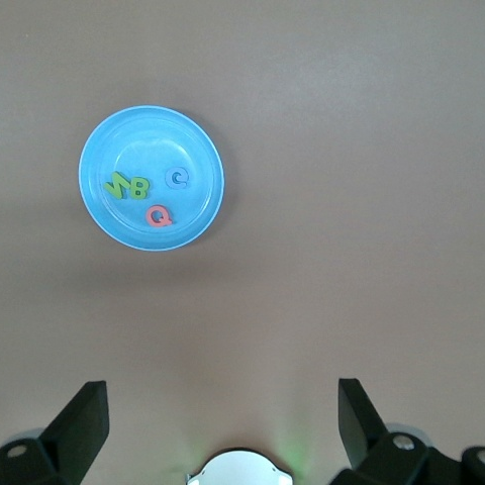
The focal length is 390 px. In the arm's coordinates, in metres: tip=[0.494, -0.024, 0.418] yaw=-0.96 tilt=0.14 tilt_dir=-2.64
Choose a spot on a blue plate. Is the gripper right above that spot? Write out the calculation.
Blue plate: at (151, 176)
Going straight down, the gripper lands at: (242, 210)
Gap right in the picture ≈ -0.128 m
Gap up in the picture ≈ 0.053 m
Picture right, in the arm's axes = (cos(yaw), sin(yaw)) = (cos(-0.96), sin(-0.96)) = (0.574, -0.819)
Picture up, in the arm's axes = (-sin(yaw), cos(yaw)) = (0.819, 0.574)
Move = gap right × picture right + gap up × picture up = -0.128 × (0.574, -0.819) + 0.053 × (0.819, 0.574) = (-0.030, 0.135) m
Target = tip + move = (0.494, -0.024) + (-0.030, 0.135) = (0.464, 0.111) m
Length of the move = √((-0.030)² + 0.135²) = 0.138 m
Lined up (within 0.02 m)? 0.138 ≥ 0.02, so no
